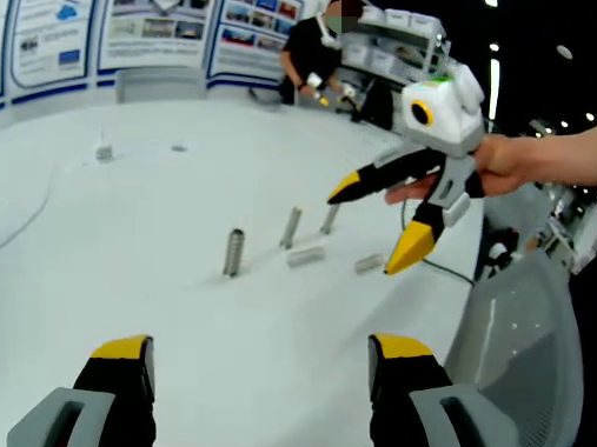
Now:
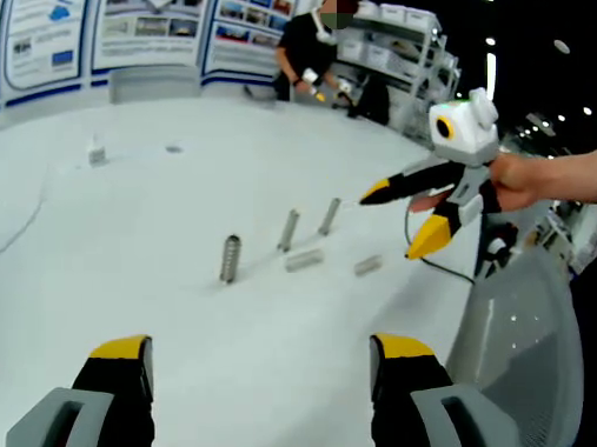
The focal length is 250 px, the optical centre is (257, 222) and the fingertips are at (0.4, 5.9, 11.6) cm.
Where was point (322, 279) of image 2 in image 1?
[323, 276]
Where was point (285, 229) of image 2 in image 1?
[288, 227]
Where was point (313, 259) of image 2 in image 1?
[315, 256]
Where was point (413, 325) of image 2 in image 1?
[412, 324]
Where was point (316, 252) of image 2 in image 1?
[317, 249]
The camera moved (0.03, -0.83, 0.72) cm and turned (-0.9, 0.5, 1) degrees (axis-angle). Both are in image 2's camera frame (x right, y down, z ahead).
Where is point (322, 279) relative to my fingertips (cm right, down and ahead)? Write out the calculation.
In image 1: (323, 276)
Lens distortion: small
Corrected for the turn = (323, 276) rotated by (0.9, -0.5, -1) degrees = (321, 271)
Parallax in y = 271 - 279 = -8 px, too small to triangulate
Estimated depth ≈ 28.3 cm
Right of the camera ≈ 7.6 cm
Down from the camera ≈ 6.8 cm
From the fingertips = (right, down, depth) - fingertips = (7.6, 6.8, 28.3) - (0.4, 5.9, 11.6) = (7.2, 0.9, 16.7) cm
Between the fingers? no
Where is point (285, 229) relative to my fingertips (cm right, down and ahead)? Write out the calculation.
In image 1: (288, 227)
Lens distortion: small
Corrected for the turn = (288, 227) rotated by (0.9, -0.5, -1) degrees = (286, 223)
Parallax in y = 223 - 229 = -6 px, too small to triangulate
Estimated depth ≈ 29.5 cm
Right of the camera = (x - centre x) * depth / focal length = (285 - 257) * 29.5 / 250 = 3.3 cm
Down from the camera = (y - centre y) * depth / focal length = (229 - 222) * 29.5 / 250 = 0.8 cm
From the fingertips = (right, down, depth) - fingertips = (3.3, 0.8, 29.5) - (0.4, 5.9, 11.6) = (2.9, -5.1, 17.9) cm
Between the fingers? no
